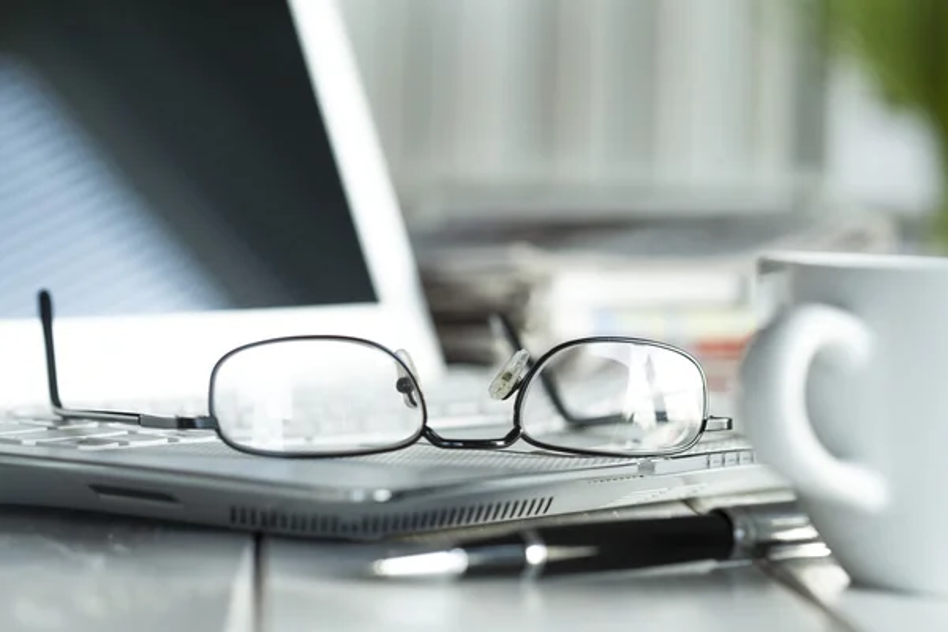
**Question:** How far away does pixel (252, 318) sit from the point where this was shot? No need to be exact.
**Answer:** Around 0.64 m.

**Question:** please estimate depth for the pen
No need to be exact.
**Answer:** Around 0.43 m.

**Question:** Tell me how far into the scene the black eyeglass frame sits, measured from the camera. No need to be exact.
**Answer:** Around 0.47 m.

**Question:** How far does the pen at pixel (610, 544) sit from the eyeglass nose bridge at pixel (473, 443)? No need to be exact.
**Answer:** Around 0.05 m.

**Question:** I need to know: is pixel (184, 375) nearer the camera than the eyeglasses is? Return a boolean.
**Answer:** False

